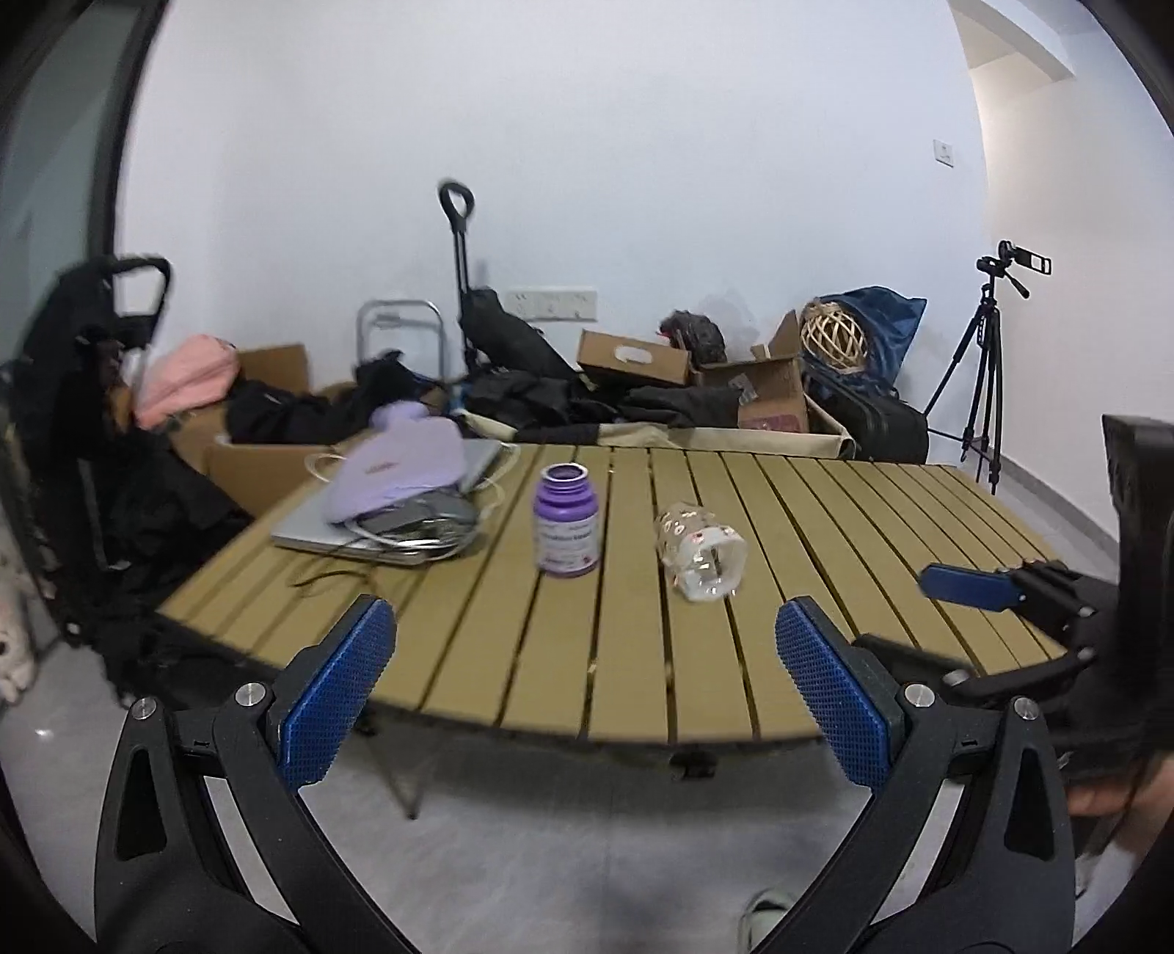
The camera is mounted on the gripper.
Find the trolley handle in the camera frame (x right, y up, z backward) and report its coordinates in m. (-0.285, 0.515, -0.924)
Tell me the x, y and z of the laptop as seen from the camera, in m, with x right, y up, z backward. (-0.328, -0.066, -0.465)
What are the coordinates, in m, of the purple bottle in a camera-centered frame with axes x right, y up, z backward? (-0.016, -0.051, -0.404)
